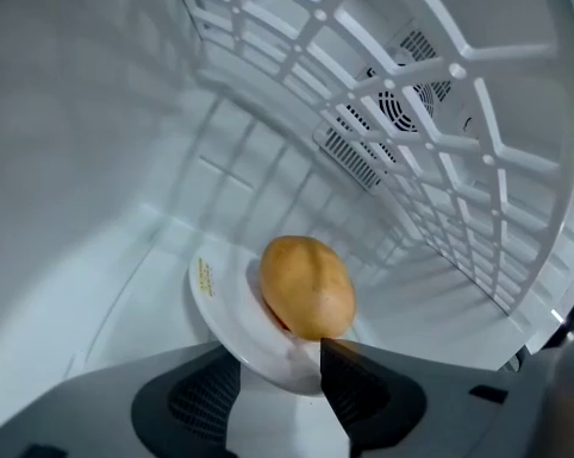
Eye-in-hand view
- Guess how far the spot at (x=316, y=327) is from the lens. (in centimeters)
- About 10.0 centimeters from the camera.
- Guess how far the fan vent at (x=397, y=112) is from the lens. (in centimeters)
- About 15.9 centimeters from the camera.
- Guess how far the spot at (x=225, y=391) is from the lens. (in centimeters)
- About 6.6 centimeters from the camera.
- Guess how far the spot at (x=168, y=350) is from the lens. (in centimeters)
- About 7.4 centimeters from the camera.
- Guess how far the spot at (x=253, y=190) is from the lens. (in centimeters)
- About 18.1 centimeters from the camera.
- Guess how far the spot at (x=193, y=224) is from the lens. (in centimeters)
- About 17.8 centimeters from the camera.
